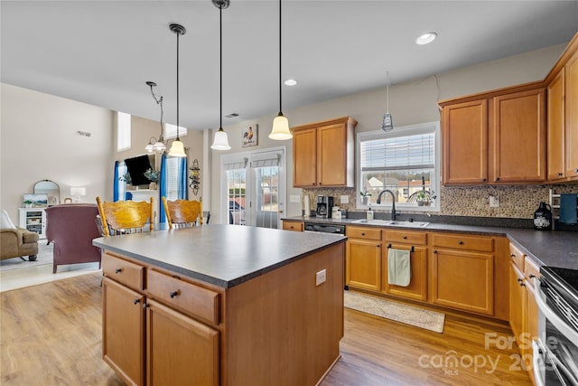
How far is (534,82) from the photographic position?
2391 millimetres

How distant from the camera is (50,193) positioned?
7.69m

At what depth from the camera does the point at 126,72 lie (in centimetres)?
313

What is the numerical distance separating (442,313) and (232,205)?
13.2 feet

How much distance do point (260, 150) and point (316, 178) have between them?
1.50m

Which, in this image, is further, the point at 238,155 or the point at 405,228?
the point at 238,155

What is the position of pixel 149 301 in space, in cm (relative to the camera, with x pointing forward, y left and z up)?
(135, 73, -57)

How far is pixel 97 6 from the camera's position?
6.70 feet

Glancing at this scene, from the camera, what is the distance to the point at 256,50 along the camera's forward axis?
105 inches

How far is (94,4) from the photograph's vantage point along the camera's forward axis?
2021mm

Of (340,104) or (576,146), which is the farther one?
(340,104)

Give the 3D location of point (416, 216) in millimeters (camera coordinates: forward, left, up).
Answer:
(3311, -1632, -300)

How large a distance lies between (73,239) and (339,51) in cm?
475

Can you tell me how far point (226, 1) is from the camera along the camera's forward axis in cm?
198

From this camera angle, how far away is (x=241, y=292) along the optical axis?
1.08 metres

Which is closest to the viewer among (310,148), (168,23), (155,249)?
(155,249)

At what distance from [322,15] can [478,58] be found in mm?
1874

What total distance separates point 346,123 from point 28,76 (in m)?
4.04

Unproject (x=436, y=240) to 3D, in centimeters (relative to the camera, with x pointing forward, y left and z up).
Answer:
(268, -152, -48)

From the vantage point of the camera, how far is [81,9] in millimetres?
2074

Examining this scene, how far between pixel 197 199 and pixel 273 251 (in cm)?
502

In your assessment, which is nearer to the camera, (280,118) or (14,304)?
(280,118)

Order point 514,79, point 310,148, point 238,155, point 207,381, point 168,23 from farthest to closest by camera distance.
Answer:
point 238,155 → point 310,148 → point 514,79 → point 168,23 → point 207,381
